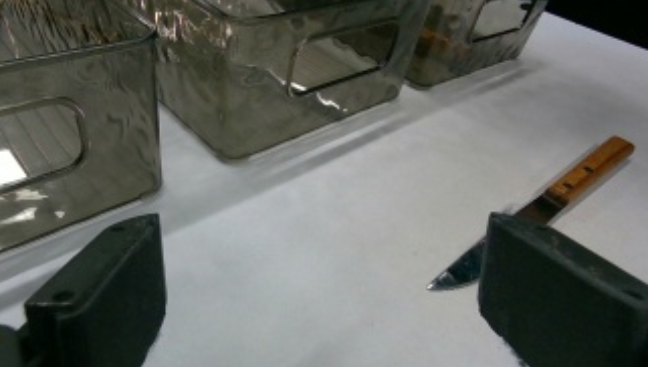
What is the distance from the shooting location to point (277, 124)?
23.5 cm

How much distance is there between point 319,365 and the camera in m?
0.154

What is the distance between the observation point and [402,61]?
0.956 ft

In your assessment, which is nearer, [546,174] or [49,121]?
[49,121]

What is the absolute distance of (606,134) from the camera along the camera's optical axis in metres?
0.335

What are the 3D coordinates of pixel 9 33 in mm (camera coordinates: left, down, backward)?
(217, -104, -288)

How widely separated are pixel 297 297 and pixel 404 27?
0.575 ft

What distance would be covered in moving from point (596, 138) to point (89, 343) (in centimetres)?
35.4

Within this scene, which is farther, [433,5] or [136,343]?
[433,5]

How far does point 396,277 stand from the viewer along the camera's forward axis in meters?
0.193

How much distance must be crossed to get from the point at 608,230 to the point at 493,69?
0.189m

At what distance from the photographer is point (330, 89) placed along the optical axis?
0.821ft

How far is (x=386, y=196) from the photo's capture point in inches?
9.24

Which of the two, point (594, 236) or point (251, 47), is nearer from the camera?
point (251, 47)

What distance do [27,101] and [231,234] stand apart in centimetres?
9.4

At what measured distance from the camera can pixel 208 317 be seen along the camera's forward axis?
16.0 cm

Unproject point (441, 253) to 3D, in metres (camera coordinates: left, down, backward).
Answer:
(-0.055, 0.033, -0.210)

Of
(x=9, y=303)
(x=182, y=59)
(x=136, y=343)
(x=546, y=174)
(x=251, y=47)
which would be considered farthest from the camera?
(x=546, y=174)

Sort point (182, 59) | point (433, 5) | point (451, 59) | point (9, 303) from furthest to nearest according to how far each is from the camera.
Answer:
point (451, 59) → point (433, 5) → point (182, 59) → point (9, 303)

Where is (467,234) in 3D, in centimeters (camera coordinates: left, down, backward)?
(-7.1, 2.6, -22.3)

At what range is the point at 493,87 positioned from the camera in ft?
1.188

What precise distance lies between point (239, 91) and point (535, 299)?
158 millimetres

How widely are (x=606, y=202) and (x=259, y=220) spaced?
0.204 m
